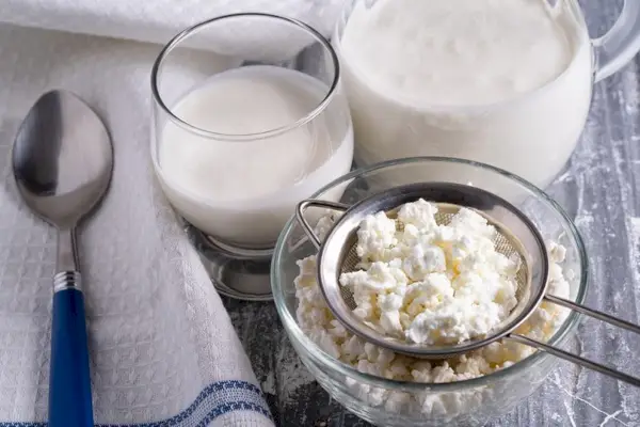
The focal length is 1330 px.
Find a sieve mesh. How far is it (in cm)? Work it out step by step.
Location: (445, 218)
Edges: (345, 254), (522, 252)
Apparent span = √((522 - 345)² + (254 - 252)²) = 177 px
True span ≈ 6.2 cm
Depth = focal length × true span / apparent span = 1330 × 6.2 / 177 = 46.6 cm
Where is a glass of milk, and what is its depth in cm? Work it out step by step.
Location: (248, 124)
Edges: (230, 246), (262, 15)
Apparent span = √((262 - 230)² + (246 - 15)²) = 233 px
True span ≈ 9.1 cm
Depth = focal length × true span / apparent span = 1330 × 9.1 / 233 = 51.9 cm
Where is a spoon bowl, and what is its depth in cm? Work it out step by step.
Location: (62, 159)
Edges: (61, 91), (63, 228)
Apparent span = √((63 - 61)² + (228 - 91)²) = 137 px
True span ≈ 5.8 cm
Depth = focal length × true span / apparent span = 1330 × 5.8 / 137 = 56.3 cm
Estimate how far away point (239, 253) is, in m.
0.550
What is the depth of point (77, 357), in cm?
47.9
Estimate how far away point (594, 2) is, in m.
0.657
